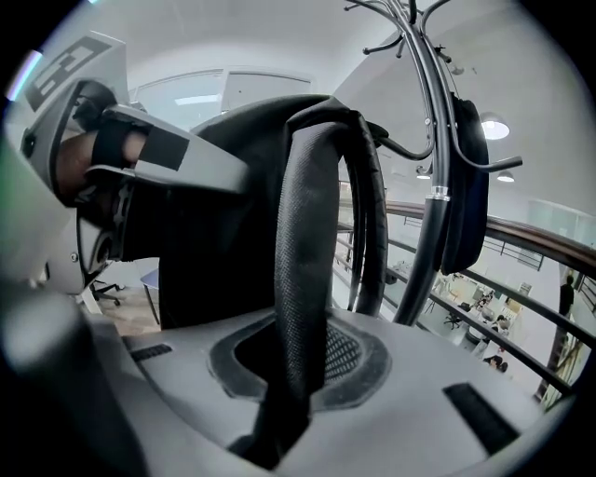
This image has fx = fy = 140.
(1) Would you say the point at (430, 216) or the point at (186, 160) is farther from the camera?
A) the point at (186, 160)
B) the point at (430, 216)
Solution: B
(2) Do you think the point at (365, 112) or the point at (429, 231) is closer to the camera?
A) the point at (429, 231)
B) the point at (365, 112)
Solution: A
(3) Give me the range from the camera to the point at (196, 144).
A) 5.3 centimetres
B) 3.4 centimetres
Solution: A
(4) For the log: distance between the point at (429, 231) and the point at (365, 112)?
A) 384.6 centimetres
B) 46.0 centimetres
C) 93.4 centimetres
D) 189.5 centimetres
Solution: A
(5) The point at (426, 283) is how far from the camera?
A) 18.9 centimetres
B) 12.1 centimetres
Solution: A
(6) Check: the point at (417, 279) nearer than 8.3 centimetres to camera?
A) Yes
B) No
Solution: B
